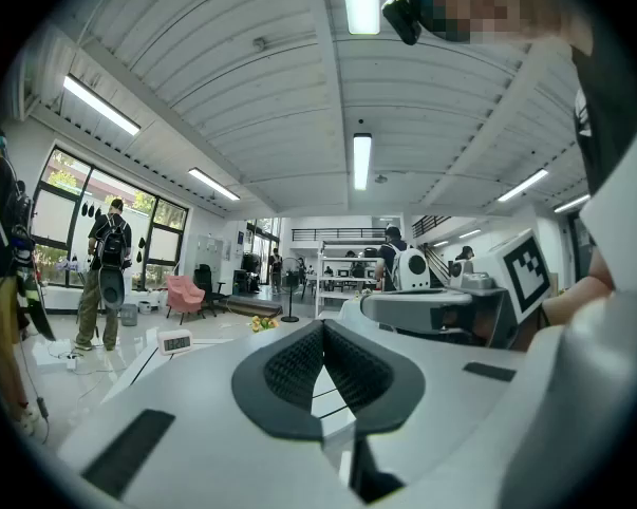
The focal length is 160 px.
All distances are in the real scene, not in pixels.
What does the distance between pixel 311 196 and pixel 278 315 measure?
2.797 meters

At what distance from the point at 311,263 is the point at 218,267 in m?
2.509

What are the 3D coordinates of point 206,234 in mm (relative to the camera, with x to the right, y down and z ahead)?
(-2888, -476, 3616)

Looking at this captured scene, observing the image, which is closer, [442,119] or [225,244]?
[442,119]

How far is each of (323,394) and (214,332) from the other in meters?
2.629

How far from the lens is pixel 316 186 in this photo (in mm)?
2970

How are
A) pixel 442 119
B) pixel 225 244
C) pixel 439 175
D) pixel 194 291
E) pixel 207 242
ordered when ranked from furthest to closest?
pixel 225 244 > pixel 207 242 > pixel 194 291 > pixel 439 175 > pixel 442 119

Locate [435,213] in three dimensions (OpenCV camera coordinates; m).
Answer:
(2.820, -0.955, 3.228)

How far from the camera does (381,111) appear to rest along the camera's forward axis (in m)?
1.289

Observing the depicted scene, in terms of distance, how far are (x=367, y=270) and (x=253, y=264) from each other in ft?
11.217

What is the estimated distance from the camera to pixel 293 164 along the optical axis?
2.328 m

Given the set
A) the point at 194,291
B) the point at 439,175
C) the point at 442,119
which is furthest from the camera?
the point at 194,291

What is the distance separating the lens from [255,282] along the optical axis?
4.747 metres

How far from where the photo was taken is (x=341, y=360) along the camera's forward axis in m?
0.088

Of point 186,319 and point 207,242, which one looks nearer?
point 186,319

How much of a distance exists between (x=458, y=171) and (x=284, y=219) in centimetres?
428.1

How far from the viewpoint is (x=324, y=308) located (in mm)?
3508

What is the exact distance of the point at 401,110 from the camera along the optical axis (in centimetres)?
122.2

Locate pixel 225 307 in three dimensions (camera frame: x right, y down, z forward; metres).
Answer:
(-2.218, 1.294, 3.437)

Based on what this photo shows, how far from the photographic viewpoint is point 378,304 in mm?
140

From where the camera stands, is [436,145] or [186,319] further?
[186,319]

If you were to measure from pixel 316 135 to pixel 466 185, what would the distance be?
302.9 centimetres

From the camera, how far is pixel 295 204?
12.613 feet
